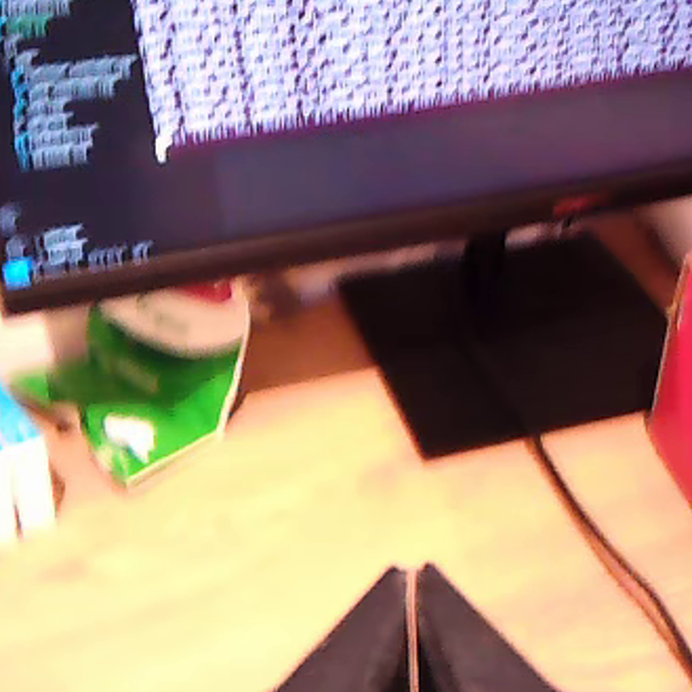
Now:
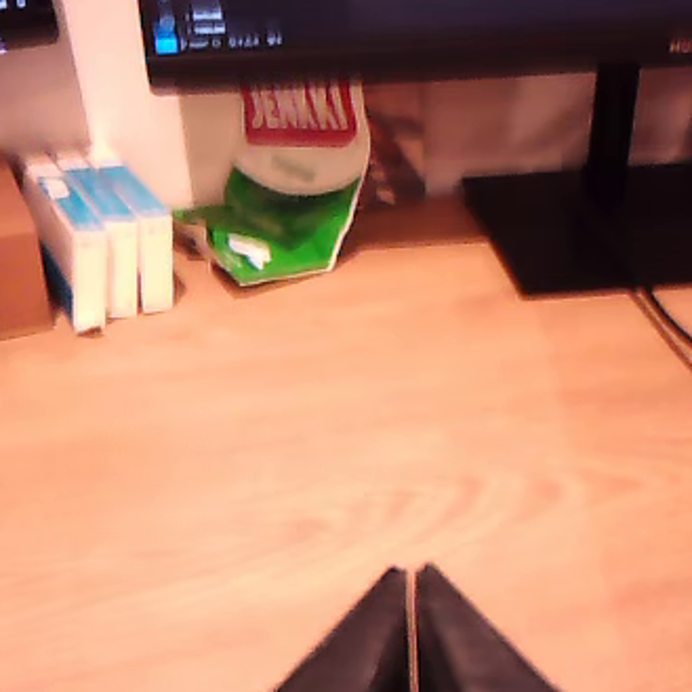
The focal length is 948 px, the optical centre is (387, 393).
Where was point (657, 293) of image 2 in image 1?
[552, 444]
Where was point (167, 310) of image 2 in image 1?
[50, 528]
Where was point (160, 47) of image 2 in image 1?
[10, 277]
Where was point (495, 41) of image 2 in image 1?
[373, 224]
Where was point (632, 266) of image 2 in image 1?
[524, 418]
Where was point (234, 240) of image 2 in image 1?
[111, 424]
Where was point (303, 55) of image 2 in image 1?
[173, 265]
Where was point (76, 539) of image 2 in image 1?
out of view
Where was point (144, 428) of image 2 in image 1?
out of view
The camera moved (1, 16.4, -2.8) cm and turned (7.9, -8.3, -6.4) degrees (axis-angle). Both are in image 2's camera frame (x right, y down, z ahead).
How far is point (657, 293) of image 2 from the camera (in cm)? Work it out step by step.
Same point in image 1: (552, 444)
Lens distortion: small
With the camera's turn undone = (552, 444) rotated by (-7.9, 8.3, 6.4) degrees = (688, 608)
Shift in y = 608 - 293 = 315 px
Pixels from centre = 608 - 393 = 215 px
Depth = (focal length * move down - pixels from centre * move ahead) / shift = (948 * 16.4 - 215 * (-2.8)) / 315 = (15547.2 - (-602)) / 315 = 16149.2 / 315 = 51.3 cm
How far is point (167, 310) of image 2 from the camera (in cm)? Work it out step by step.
Same point in image 1: (50, 528)
Lens distortion: small
With the camera's turn undone = (50, 528) rotated by (-7.9, 8.3, 6.4) degrees = (172, 626)
Shift in y = 626 - 310 = 316 px
Pixels from centre = 626 - 393 = 233 px
Depth = (focal length * move down - pixels from centre * move ahead) / shift = (948 * 16.4 - 233 * (-2.8)) / 316 = (15547.2 - (-652.4)) / 316 = 16199.6 / 316 = 51.3 cm
